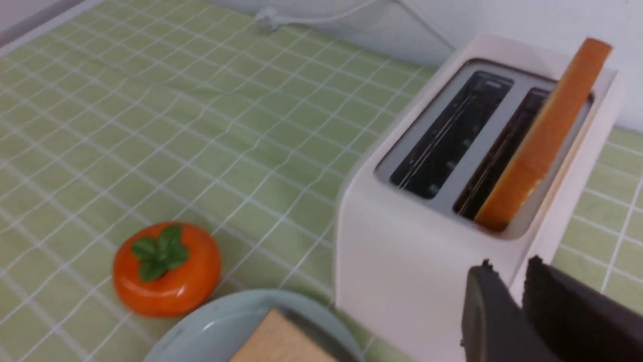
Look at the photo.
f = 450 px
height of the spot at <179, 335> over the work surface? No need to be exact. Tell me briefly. It's 17 mm up.
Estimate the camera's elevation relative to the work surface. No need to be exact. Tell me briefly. It's 367 mm up.
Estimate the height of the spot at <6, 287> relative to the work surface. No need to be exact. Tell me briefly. It's 0 mm up.
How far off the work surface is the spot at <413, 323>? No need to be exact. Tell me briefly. Its height is 84 mm.
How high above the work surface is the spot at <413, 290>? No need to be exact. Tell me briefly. It's 120 mm up.
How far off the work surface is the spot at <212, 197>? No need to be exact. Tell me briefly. Its height is 0 mm.
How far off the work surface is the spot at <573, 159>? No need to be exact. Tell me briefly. Its height is 166 mm.
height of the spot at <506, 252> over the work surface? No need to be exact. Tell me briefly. It's 163 mm up.
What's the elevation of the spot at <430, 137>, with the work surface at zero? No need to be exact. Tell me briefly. It's 157 mm up.
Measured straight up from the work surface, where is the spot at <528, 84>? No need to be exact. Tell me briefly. Its height is 158 mm.
